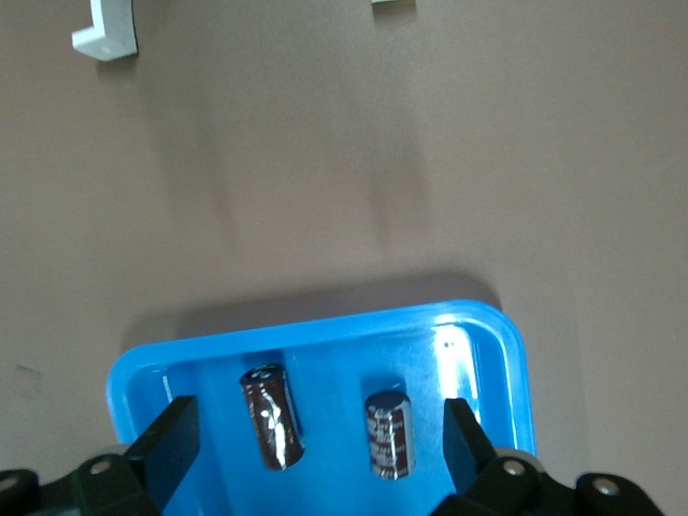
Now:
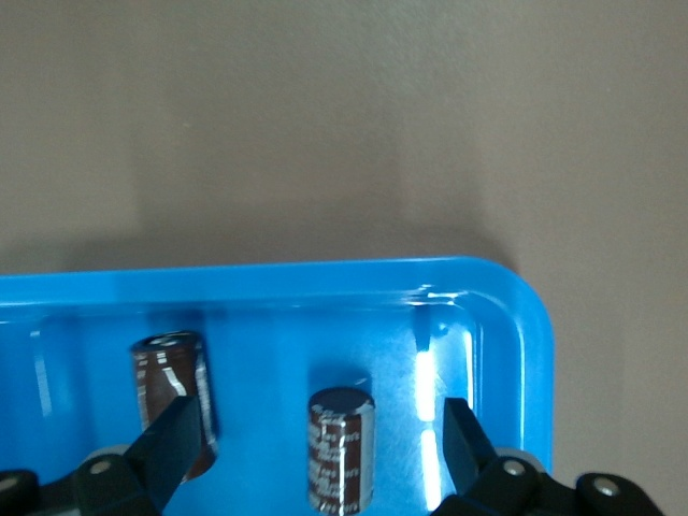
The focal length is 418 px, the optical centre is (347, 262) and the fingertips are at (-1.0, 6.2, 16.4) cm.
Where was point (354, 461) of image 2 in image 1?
[401, 441]
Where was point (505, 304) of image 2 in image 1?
[491, 328]
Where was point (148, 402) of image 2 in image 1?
[257, 419]
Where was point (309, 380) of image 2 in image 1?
[361, 388]
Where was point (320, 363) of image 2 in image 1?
[369, 376]
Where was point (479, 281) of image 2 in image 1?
[471, 316]
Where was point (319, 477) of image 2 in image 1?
[379, 454]
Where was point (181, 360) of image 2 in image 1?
[275, 388]
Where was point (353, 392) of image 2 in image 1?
[394, 394]
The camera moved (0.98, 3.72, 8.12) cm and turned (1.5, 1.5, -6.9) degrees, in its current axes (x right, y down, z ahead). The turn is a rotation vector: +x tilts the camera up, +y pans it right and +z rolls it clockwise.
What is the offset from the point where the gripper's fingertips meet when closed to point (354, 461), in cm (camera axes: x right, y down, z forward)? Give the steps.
Match in image 1: (401, 441)
Lens distortion: small
Corrected for the turn = (401, 441) rotated by (-1.5, -1.5, 6.9) degrees = (368, 458)
Disparity in x = 368 - 354 = 14 px
Pixels from centre = 368 - 347 = 21 px
Depth = (focal length · move right - pixels from centre · move ahead) / disparity = (418 · 0.98 - 21 · 8.12) / 14 = (409.64 - 170.52) / 14 = 239.12 / 14 = 17.1 cm
Right of the camera = (x - centre x) · depth / focal length = (354 - 347) · 17.1 / 418 = 0.3 cm
Down from the camera = (y - centre y) · depth / focal length = (461 - 262) · 17.1 / 418 = 8.1 cm
Offset = (right, down, depth) - fingertips = (0.3, 8.1, 17.1) - (-1.0, 6.2, 16.4) = (1.3, 1.9, 0.7) cm
Between the fingers? no
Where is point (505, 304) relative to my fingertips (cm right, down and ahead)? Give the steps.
Match in image 1: (491, 328)
Lens distortion: small
Corrected for the turn = (491, 328) rotated by (-1.5, -1.5, 6.9) degrees = (470, 355)
Disparity in y = 355 - 304 = 51 px
Pixels from centre = 355 - 262 = 93 px
Depth = (focal length · move down - pixels from centre · move ahead) / disparity = (418 · 3.72 - 93 · 8.12) / 51 = (1554.96 - 755.16) / 51 = 799.8 / 51 = 15.7 cm
Right of the camera = (x - centre x) · depth / focal length = (505 - 347) · 15.7 / 418 = 5.9 cm
Down from the camera = (y - centre y) · depth / focal length = (304 - 262) · 15.7 / 418 = 1.6 cm
Offset = (right, down, depth) - fingertips = (5.9, 1.6, 15.7) - (-1.0, 6.2, 16.4) = (6.9, -4.6, -0.7) cm
Between the fingers? no
